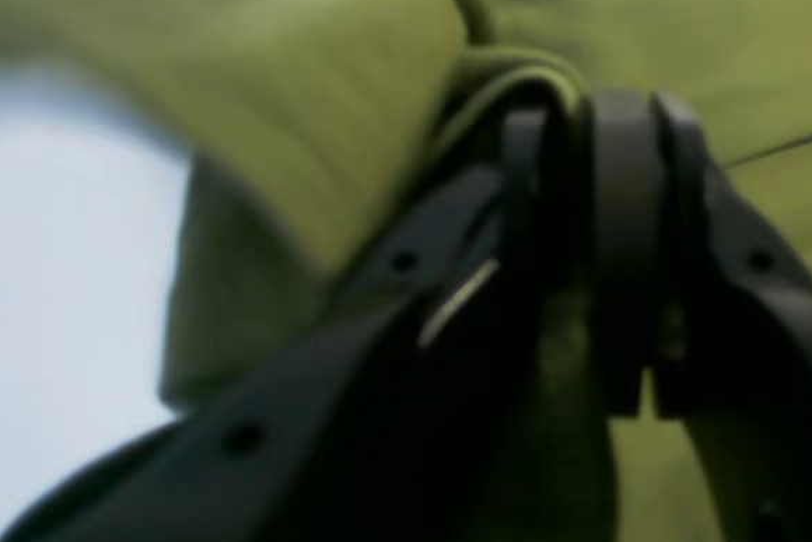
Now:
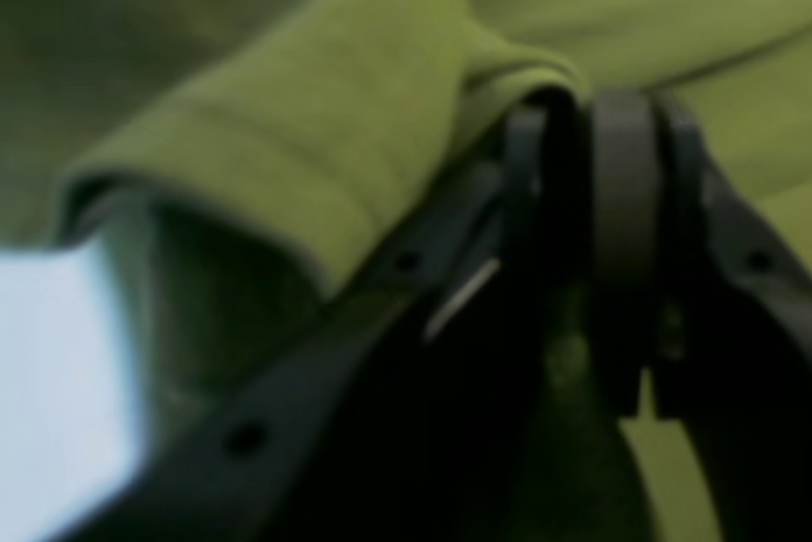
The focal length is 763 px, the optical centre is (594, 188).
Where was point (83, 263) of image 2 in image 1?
hidden
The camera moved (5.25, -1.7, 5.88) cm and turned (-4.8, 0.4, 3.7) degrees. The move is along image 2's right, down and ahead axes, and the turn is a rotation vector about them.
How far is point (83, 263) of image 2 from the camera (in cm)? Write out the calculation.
Match in image 1: hidden, so can't triangulate
Estimated depth ≈ 14.5 cm
